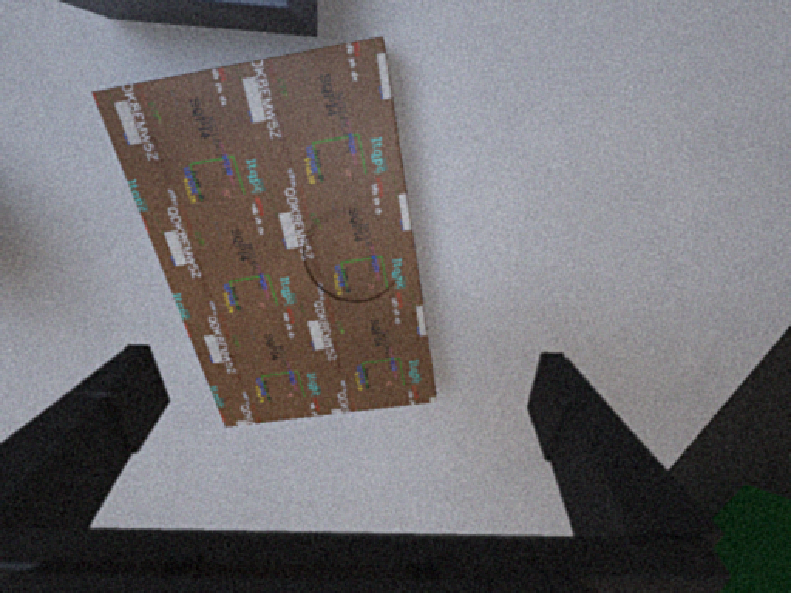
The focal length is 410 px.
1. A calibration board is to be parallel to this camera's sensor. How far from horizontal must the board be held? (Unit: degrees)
23
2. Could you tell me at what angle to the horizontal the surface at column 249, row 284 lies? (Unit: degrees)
0
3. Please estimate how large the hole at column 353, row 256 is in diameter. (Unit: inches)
1.8
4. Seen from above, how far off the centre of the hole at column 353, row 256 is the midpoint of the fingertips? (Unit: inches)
0.4
